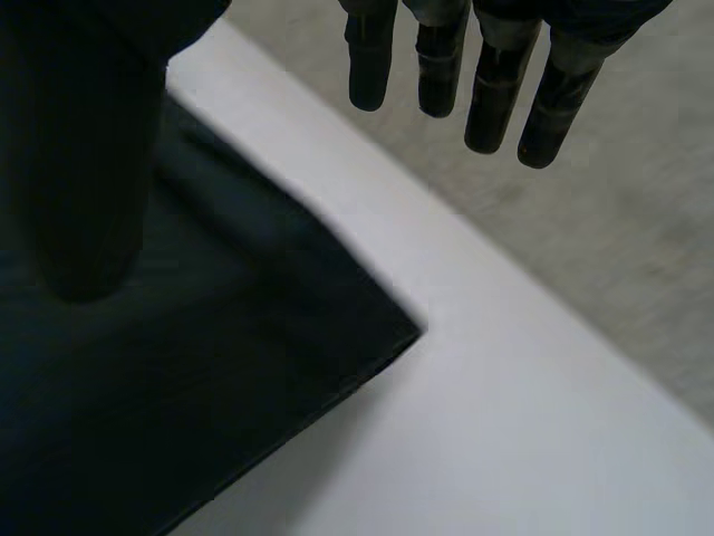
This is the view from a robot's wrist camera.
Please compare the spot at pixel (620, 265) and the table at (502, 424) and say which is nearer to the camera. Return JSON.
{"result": "table at (502, 424)"}
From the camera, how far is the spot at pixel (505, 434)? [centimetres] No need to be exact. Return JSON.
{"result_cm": 43}
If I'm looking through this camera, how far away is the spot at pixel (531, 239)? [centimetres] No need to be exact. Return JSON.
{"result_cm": 62}
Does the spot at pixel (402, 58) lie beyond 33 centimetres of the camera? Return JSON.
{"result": true}
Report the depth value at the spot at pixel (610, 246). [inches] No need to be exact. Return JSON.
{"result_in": 22}
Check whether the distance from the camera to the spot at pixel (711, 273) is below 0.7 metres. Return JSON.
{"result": true}
